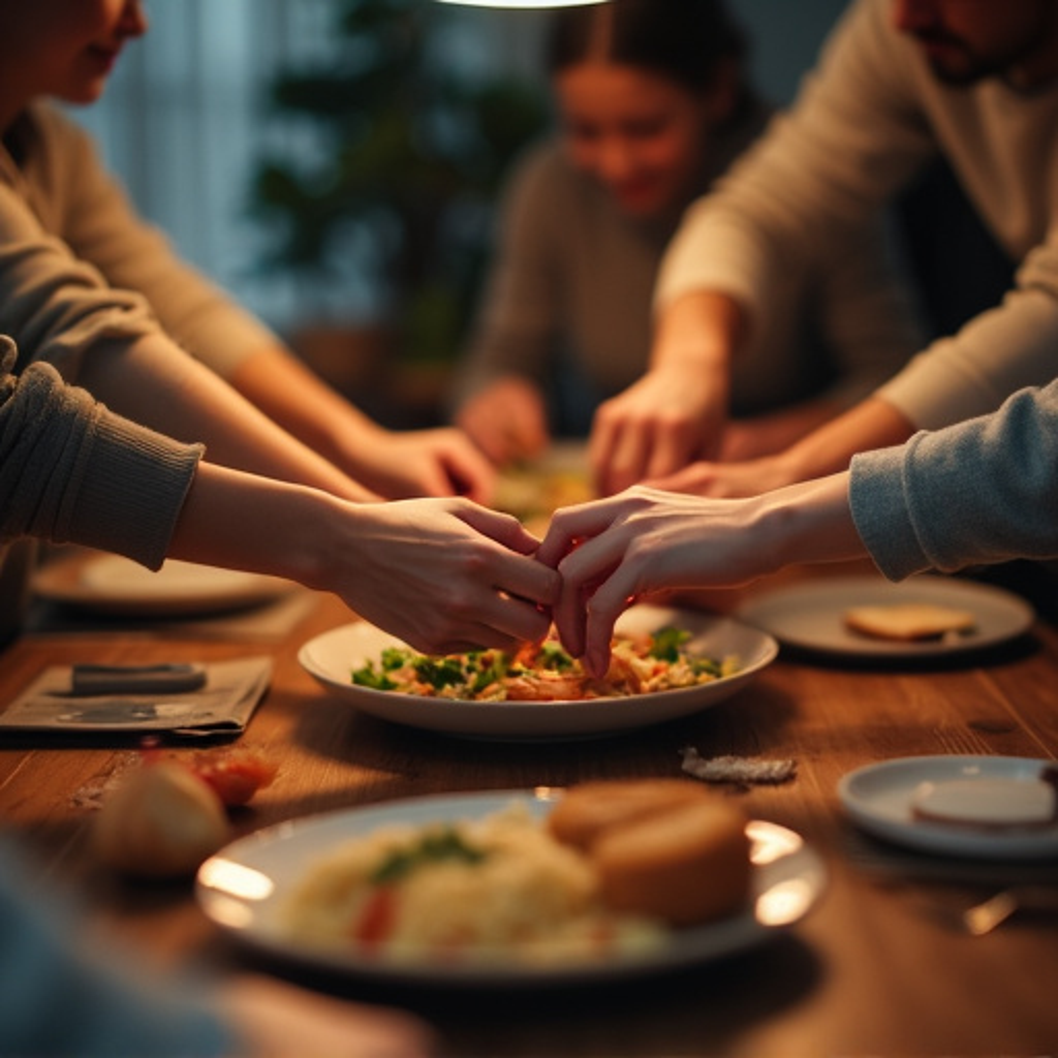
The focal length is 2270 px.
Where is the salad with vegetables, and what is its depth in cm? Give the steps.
Pixel: (546, 670)
Opposite edges: (352, 678), (736, 662)
Size in the image = √((736 - 352)² + (678 - 662)²) = 384 px
Physical size ≈ 22.0 cm
Distance = focal length × physical size / size in the image = 2270 × 22.0 / 384 = 130.1 cm
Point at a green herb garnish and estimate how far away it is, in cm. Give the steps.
Pixel: (426, 856)
Opposite edges: (372, 875), (482, 850)
Size in the image = √((482 - 372)² + (875 - 850)²) = 113 px
Physical size ≈ 4.5 cm
Distance = focal length × physical size / size in the image = 2270 × 4.5 / 113 = 90.4 cm
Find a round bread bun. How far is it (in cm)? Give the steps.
Pixel: (616, 806)
Opposite edges: (548, 823), (705, 788)
Size in the image = √((705 - 548)² + (823 - 788)²) = 161 px
Physical size ≈ 6.8 cm
Distance = focal length × physical size / size in the image = 2270 × 6.8 / 161 = 95.9 cm
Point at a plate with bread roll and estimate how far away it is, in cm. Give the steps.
Pixel: (513, 885)
Opposite edges: (197, 897), (823, 873)
Size in the image = √((823 - 197)² + (897 - 873)²) = 626 px
Physical size ≈ 25.1 cm
Distance = focal length × physical size / size in the image = 2270 × 25.1 / 626 = 91.0 cm
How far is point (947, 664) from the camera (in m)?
1.445
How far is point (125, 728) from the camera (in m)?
1.257
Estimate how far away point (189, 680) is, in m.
1.357
